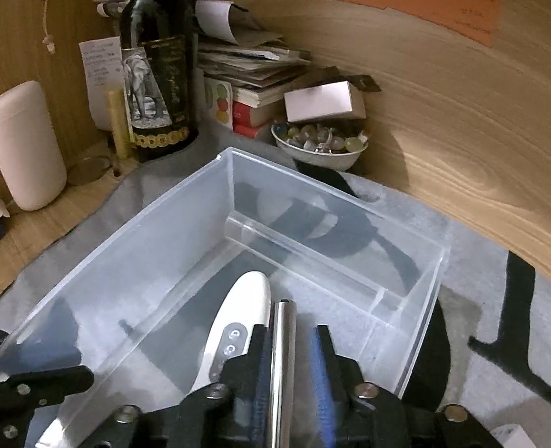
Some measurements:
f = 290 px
From the viewpoint of this photo, the spot at pixel (101, 411) is 132mm away.
The spot at pixel (215, 85) sits 294mm from the camera.
The estimated depth of the spot at pixel (145, 247) from the camera is 168mm.
In this photo, of the spot at pixel (126, 338) and the spot at pixel (275, 387), the more distant one is the spot at pixel (126, 338).
Along the camera's viewing axis, the spot at pixel (122, 313) is 167mm out.
